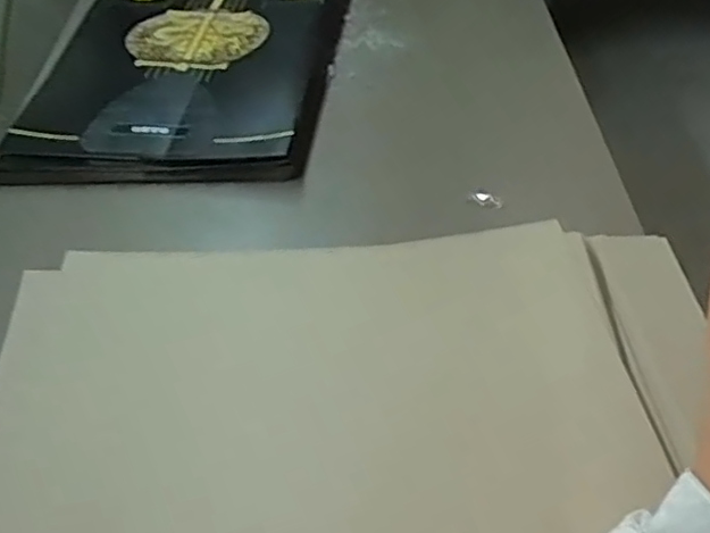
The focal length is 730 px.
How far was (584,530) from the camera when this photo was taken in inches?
22.25

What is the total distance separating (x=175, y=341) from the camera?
1.703 ft

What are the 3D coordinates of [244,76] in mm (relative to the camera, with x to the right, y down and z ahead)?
(-123, -212, 816)

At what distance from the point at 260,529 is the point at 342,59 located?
0.522 metres

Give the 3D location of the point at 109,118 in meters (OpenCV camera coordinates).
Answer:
(-0.242, -0.145, 0.722)

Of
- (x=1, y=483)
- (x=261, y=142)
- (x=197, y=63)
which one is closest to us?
(x=1, y=483)

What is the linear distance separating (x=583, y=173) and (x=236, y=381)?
3.084 feet

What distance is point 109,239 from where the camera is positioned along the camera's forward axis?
0.683 m

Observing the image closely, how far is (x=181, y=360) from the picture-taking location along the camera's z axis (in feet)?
1.723

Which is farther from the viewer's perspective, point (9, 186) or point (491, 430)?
point (9, 186)

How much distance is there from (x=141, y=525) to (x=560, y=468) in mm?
323

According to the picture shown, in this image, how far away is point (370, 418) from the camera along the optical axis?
21.84 inches

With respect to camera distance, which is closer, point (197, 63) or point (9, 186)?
point (9, 186)

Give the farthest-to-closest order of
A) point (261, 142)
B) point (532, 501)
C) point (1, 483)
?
point (261, 142) → point (532, 501) → point (1, 483)

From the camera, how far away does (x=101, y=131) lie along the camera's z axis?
71.6 centimetres

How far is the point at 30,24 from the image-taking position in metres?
1.006

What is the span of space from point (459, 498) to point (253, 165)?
0.341 meters

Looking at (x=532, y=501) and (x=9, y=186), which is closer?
(x=532, y=501)

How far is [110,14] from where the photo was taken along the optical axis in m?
0.867

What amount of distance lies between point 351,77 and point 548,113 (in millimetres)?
477

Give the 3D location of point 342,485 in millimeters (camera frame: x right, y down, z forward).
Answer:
(-10, 172, 573)

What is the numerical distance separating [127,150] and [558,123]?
0.767 m

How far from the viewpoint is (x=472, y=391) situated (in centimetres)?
54.7
